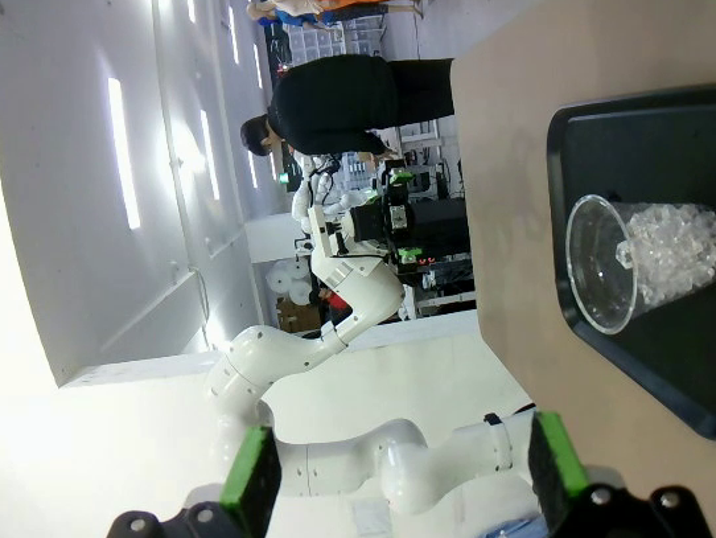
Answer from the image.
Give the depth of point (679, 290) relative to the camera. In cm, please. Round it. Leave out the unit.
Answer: 27
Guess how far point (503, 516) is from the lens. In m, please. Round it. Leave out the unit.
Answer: 2.19
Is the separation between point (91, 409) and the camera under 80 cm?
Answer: no
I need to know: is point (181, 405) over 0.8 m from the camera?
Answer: yes
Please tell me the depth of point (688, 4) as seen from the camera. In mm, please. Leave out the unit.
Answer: 243
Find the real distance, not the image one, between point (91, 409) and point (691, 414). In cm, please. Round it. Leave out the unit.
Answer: 216
